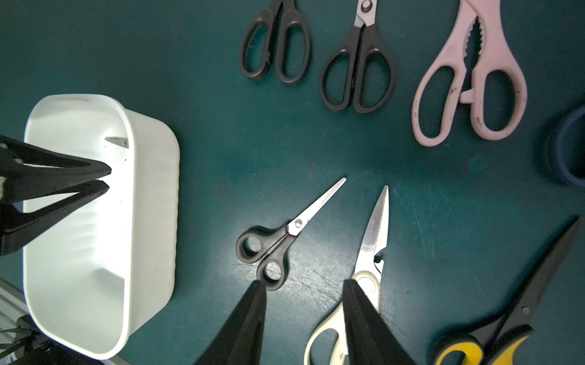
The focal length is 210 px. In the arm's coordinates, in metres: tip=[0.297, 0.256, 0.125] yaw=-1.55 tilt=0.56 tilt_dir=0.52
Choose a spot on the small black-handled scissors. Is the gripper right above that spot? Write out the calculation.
Small black-handled scissors: pixel (277, 241)
Spot straight below the gripper: (331, 237)
Gap right in the image ≈ -0.055 m
Gap up in the image ≈ -0.007 m
Image right, in the arm's axes = (cos(yaw), sin(yaw)) = (cos(-1.55), sin(-1.55)) = (0.021, -1.000)
Image up, in the arm's axes = (-sin(yaw), cos(yaw)) = (1.000, 0.021)
Move = gap right × image right + gap up × image up = -0.055 × (0.021, -1.000) + (-0.007) × (1.000, 0.021) = (-0.008, 0.055) m
New position = tip + move = (0.297, 0.256) + (-0.008, 0.055) = (0.289, 0.311) m
Length of the move = √((-0.008)² + 0.055²) = 0.056 m
Lined up (within 0.02 m)? 0.056 ≥ 0.02, so no
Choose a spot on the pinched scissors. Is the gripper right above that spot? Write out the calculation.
Pinched scissors: pixel (496, 58)
Spot straight below the gripper: (331, 237)
Gap right in the image ≈ 0.128 m
Gap up in the image ≈ 0.143 m
Image right, in the arm's axes = (cos(yaw), sin(yaw)) = (cos(-1.55), sin(-1.55)) = (0.021, -1.000)
Image up, in the arm's axes = (-sin(yaw), cos(yaw)) = (1.000, 0.021)
Move = gap right × image right + gap up × image up = 0.128 × (0.021, -1.000) + 0.143 × (1.000, 0.021) = (0.146, -0.125) m
New position = tip + move = (0.297, 0.256) + (0.146, -0.125) = (0.443, 0.131) m
Length of the move = √(0.146² + (-0.125)²) = 0.192 m
Lined up (within 0.02 m)? 0.192 ≥ 0.02, so no
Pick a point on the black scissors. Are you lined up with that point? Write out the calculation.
Black scissors: pixel (291, 20)
Spot straight below the gripper: (331, 237)
Gap right in the image ≈ -0.039 m
Gap up in the image ≈ 0.202 m
Image right, in the arm's axes = (cos(yaw), sin(yaw)) = (cos(-1.55), sin(-1.55)) = (0.021, -1.000)
Image up, in the arm's axes = (-sin(yaw), cos(yaw)) = (1.000, 0.021)
Move = gap right × image right + gap up × image up = -0.039 × (0.021, -1.000) + 0.202 × (1.000, 0.021) = (0.201, 0.043) m
New position = tip + move = (0.297, 0.256) + (0.201, 0.043) = (0.498, 0.299) m
Length of the move = √(0.201² + 0.043²) = 0.206 m
Lined up (within 0.02 m)? 0.206 ≥ 0.02, so no
